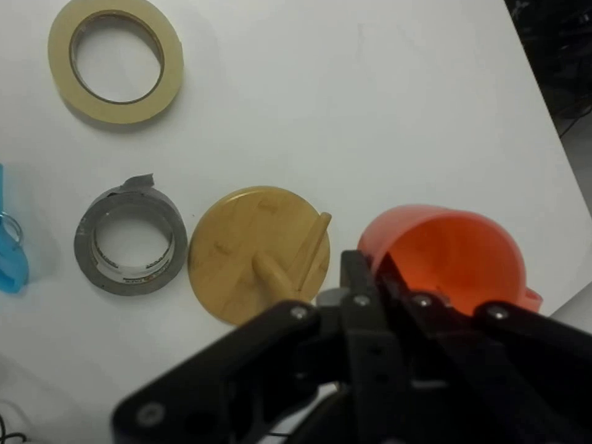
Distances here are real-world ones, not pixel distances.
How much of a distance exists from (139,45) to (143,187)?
5.41 inches

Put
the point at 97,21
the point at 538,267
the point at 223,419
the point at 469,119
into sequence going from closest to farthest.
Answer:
the point at 223,419 < the point at 97,21 < the point at 469,119 < the point at 538,267

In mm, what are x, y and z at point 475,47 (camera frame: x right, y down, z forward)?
(211, -205, 542)

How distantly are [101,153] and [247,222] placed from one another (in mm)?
161

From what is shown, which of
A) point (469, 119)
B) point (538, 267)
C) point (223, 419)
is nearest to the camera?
point (223, 419)

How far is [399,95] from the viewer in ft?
1.722

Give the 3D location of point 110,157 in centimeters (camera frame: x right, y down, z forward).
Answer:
(-18.4, -6.4, 44.3)

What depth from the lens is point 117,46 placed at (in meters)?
0.423

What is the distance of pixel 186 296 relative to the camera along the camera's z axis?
19.53 inches

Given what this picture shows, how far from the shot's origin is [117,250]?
45.9 centimetres

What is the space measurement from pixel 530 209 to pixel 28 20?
24.54 inches

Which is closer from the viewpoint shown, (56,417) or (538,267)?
(56,417)

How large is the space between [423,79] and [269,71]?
0.184m

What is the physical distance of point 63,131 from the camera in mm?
424

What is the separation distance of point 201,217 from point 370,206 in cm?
20.2

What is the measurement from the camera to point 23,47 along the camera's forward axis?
15.67 inches

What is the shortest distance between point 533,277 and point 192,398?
67.2 cm

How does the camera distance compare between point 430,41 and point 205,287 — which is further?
point 430,41

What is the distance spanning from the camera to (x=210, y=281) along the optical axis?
1.570ft

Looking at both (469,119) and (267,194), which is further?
(469,119)

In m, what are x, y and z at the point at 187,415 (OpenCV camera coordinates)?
(-0.021, 0.037, 0.085)

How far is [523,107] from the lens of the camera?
0.584 m

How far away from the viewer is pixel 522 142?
0.596 metres
